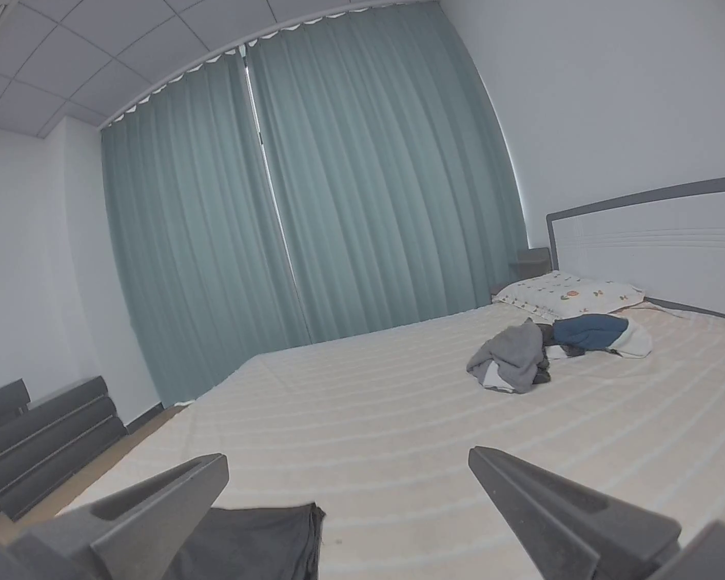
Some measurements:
What's the depth to the spot at x=417, y=313, in cm?
182

The spot at x=513, y=377 vs the spot at x=133, y=214: is the first one farther from the camera? Reply YES or NO.
NO

Give the 3D distance separating the spot at x=477, y=295 and the spot at x=127, y=379. (Unit: cm)
291

Of the two, the spot at x=556, y=417 and the spot at x=127, y=379, which one is farther back?
spot at x=127, y=379

What is the depth value of the spot at x=477, y=295, in cm?
184

